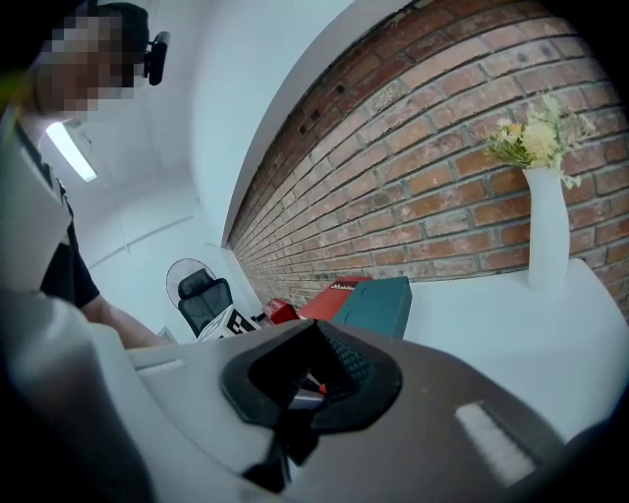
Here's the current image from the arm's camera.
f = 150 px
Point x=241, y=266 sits 2266 mm from the camera.
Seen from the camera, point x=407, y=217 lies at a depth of 362 mm.
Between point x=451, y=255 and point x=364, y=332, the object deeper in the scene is point x=451, y=255.
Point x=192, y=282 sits 1022 mm from the camera.
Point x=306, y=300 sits 1021 mm from the camera.
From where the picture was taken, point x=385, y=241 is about 437 mm away.
